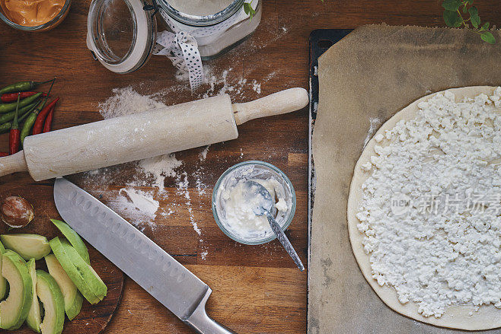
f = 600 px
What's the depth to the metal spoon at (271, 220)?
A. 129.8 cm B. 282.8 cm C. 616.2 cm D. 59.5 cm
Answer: D. 59.5 cm
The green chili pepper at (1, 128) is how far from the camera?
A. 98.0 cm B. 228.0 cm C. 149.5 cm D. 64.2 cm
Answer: D. 64.2 cm
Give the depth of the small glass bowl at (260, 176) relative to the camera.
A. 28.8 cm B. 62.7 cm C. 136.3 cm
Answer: B. 62.7 cm
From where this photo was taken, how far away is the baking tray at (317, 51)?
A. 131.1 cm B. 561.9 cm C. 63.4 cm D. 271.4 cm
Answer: C. 63.4 cm
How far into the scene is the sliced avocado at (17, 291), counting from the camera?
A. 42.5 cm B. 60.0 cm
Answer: B. 60.0 cm
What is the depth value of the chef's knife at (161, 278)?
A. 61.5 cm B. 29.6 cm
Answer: A. 61.5 cm
